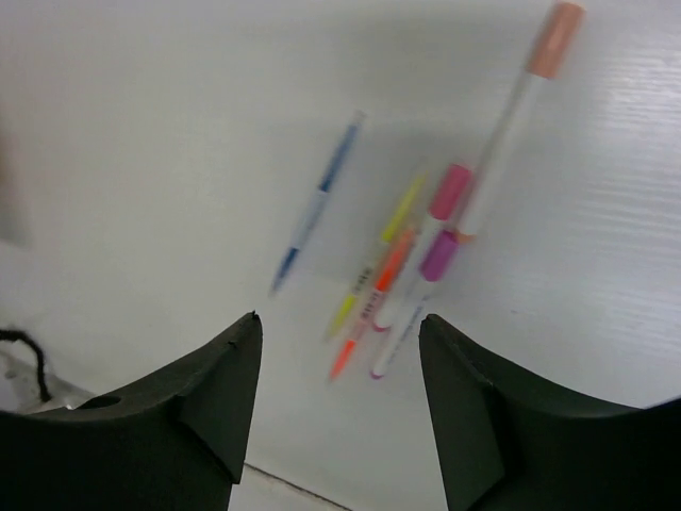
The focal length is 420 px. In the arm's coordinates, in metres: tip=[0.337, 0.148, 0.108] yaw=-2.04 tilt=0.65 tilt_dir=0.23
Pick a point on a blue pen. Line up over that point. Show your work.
Blue pen: pixel (315, 208)
Spot straight below the gripper: (429, 231)
Offset right in the picture: about -0.077 m
Offset up in the picture: about 0.004 m
Picture right, in the arm's axes = (cos(yaw), sin(yaw)) = (cos(-2.04), sin(-2.04)) = (-0.452, -0.892)
Picture up, in the arm's axes = (-sin(yaw), cos(yaw)) = (0.892, -0.452)
Move = offset right * picture right + offset up * picture up = -0.077 * (-0.452, -0.892) + 0.004 * (0.892, -0.452) = (0.038, 0.067) m
Goal = tip + move = (0.337, 0.148) + (0.038, 0.067) = (0.375, 0.215) m
Distance to move = sqrt(0.038^2 + 0.067^2) = 0.077 m
Lined up already (within 0.02 m)? 0.077 >= 0.02, so no
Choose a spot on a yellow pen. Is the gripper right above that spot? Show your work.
Yellow pen: pixel (402, 210)
Spot straight below the gripper: (429, 231)
Offset right in the picture: about -0.017 m
Offset up in the picture: about 0.010 m
Picture right, in the arm's axes = (cos(yaw), sin(yaw)) = (cos(-2.04), sin(-2.04)) = (-0.452, -0.892)
Picture up, in the arm's axes = (-sin(yaw), cos(yaw)) = (0.892, -0.452)
Move = offset right * picture right + offset up * picture up = -0.017 * (-0.452, -0.892) + 0.010 * (0.892, -0.452) = (0.017, 0.011) m
Goal = tip + move = (0.337, 0.148) + (0.017, 0.011) = (0.354, 0.159) m
Distance to move = sqrt(0.017^2 + 0.011^2) = 0.02025 m
Lined up (within 0.02 m)? 0.02025 >= 0.02, so no
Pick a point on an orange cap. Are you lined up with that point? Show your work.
Orange cap: pixel (564, 21)
Spot straight below the gripper: (429, 231)
Offset right in the picture: about 0.055 m
Offset up in the picture: about 0.106 m
Picture right, in the arm's axes = (cos(yaw), sin(yaw)) = (cos(-2.04), sin(-2.04)) = (-0.452, -0.892)
Picture up, in the arm's axes = (-sin(yaw), cos(yaw)) = (0.892, -0.452)
Move = offset right * picture right + offset up * picture up = 0.055 * (-0.452, -0.892) + 0.106 * (0.892, -0.452) = (0.070, -0.097) m
Goal = tip + move = (0.337, 0.148) + (0.070, -0.097) = (0.407, 0.051) m
Distance to move = sqrt(0.070^2 + (-0.097)^2) = 0.120 m
Lined up (within 0.02 m)? 0.120 >= 0.02, so no
